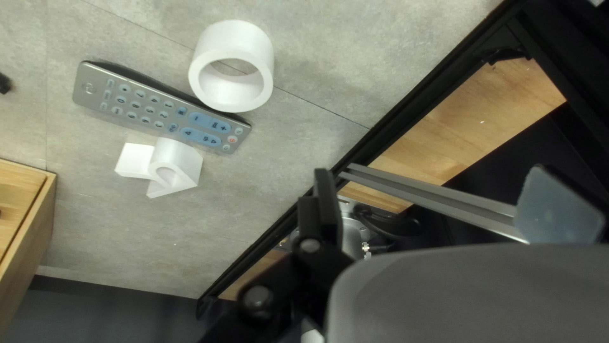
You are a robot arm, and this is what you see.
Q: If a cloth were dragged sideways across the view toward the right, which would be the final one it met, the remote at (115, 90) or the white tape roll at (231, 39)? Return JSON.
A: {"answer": "the white tape roll"}
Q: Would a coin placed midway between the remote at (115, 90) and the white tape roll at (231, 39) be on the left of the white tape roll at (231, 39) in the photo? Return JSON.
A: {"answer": "yes"}
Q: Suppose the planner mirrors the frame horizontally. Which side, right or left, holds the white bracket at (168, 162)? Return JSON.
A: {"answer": "right"}
